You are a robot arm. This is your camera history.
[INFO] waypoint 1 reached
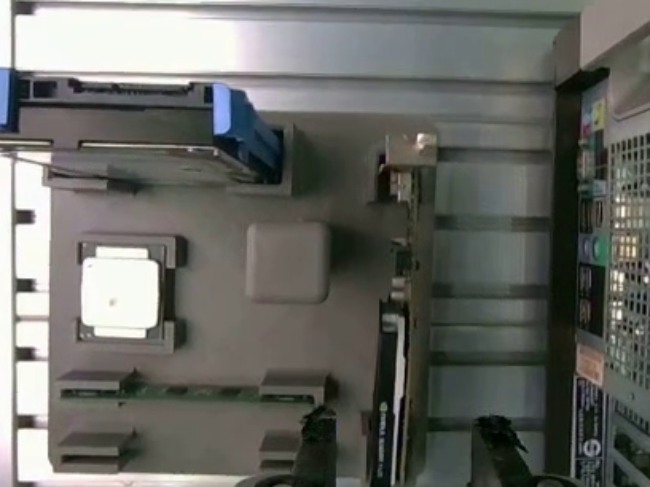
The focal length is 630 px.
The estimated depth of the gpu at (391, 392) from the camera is 28.6 cm.
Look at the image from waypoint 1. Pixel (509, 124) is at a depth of 36.0 cm.
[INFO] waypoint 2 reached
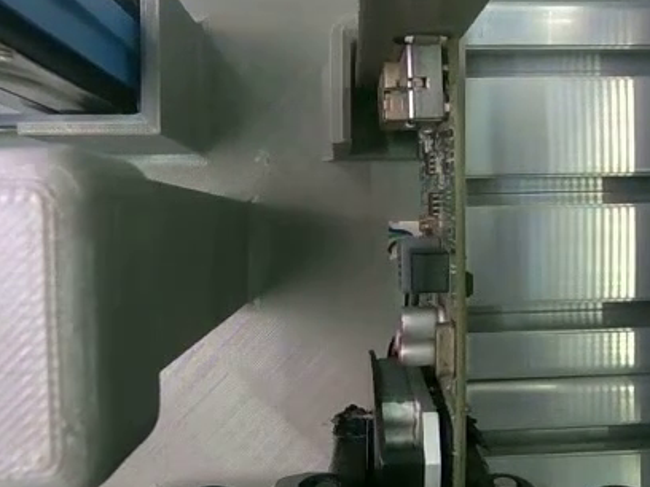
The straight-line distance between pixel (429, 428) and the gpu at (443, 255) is 3.2 cm.
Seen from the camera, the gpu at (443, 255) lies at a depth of 11.6 cm.
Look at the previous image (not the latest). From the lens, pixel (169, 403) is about 34.4 cm away.
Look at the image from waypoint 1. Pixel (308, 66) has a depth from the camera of 36.5 cm.
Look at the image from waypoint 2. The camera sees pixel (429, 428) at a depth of 11.0 cm.
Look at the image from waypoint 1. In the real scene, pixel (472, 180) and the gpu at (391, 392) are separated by 14.1 cm, point to point.
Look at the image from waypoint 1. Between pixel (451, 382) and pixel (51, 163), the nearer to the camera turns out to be pixel (51, 163).
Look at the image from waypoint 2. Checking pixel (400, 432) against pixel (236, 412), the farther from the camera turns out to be pixel (236, 412).
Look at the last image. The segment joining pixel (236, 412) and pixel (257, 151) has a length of 7.9 cm.
